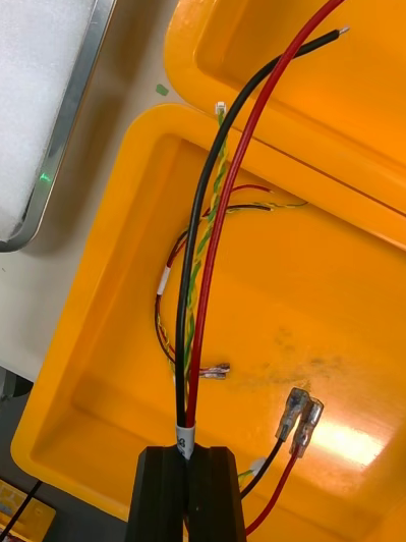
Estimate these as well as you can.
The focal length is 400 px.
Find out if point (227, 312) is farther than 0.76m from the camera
no
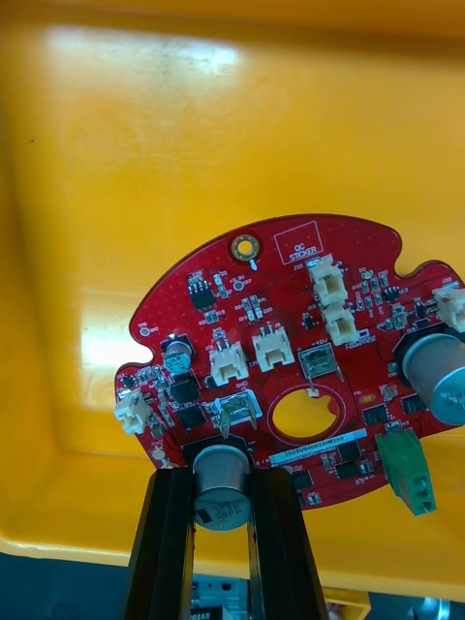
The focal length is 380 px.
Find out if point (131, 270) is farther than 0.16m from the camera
yes
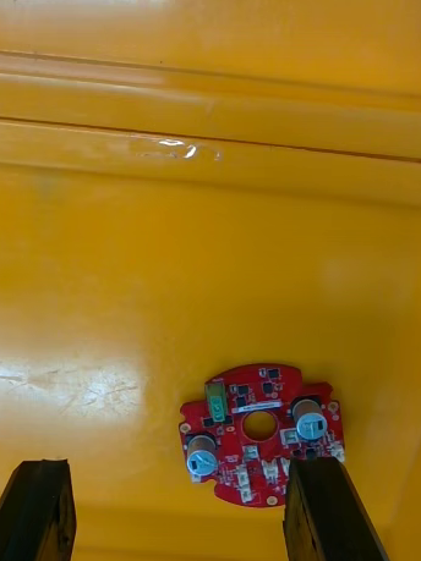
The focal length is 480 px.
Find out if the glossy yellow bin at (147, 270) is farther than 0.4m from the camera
no
